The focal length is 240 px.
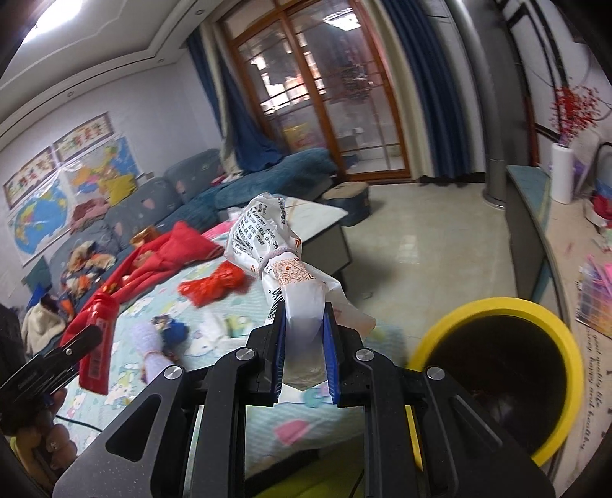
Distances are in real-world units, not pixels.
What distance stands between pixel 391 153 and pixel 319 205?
1532 mm

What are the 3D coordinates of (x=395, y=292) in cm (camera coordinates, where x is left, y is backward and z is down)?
(-42.4, -102.2, 18.8)

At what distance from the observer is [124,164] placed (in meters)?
2.187

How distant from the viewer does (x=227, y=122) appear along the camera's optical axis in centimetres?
224.7

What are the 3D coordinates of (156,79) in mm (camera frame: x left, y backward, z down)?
(2191, -2227, -2547)

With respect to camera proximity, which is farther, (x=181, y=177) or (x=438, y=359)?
(x=181, y=177)

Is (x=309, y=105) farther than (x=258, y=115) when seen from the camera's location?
No

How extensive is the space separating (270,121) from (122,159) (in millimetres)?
1993

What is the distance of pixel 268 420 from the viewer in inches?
7.55

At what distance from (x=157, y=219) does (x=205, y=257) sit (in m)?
2.268

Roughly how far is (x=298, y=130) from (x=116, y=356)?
8.818 feet

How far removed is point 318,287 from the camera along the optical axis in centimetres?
12.0

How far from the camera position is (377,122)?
1967mm

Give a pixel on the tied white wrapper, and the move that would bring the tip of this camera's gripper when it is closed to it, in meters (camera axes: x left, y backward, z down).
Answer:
(283, 264), offset (0.014, -0.015, -0.029)

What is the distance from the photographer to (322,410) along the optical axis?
0.194m

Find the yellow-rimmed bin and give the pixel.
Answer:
(497,379)

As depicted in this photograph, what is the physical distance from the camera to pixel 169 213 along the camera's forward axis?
243.9 centimetres

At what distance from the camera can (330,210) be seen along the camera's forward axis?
0.949 m

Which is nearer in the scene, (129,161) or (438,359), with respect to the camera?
(438,359)
